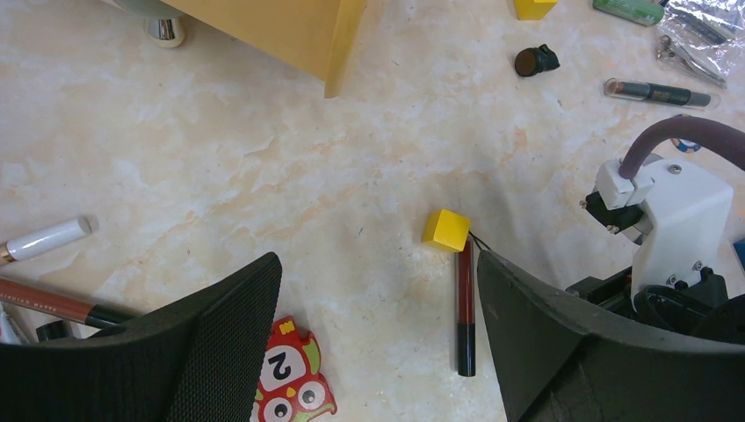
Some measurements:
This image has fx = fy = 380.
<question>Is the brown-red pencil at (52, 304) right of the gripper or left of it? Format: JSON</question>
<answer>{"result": "left"}</answer>
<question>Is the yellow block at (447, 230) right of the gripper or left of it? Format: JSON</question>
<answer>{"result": "right"}</answer>
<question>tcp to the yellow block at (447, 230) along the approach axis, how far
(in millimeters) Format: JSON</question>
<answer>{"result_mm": 87}</answer>
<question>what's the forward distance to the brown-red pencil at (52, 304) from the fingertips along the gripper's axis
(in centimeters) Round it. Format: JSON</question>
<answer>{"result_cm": 2}</answer>
